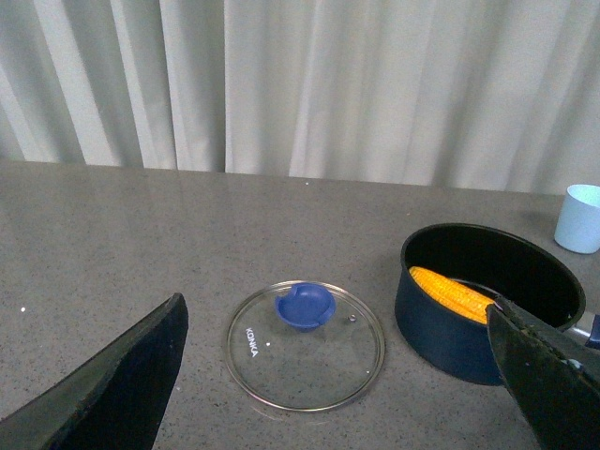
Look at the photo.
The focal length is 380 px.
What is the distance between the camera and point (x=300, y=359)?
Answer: Depth: 37.7 centimeters.
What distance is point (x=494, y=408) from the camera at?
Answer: I'd say 33.6 centimeters.
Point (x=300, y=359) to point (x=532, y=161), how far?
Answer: Around 60.7 centimeters, point to point.
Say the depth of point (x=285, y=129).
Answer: Estimated at 71.1 centimeters.
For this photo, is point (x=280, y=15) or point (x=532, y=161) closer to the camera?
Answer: point (x=280, y=15)
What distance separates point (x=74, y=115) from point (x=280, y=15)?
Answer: Around 44.4 centimeters, point to point.
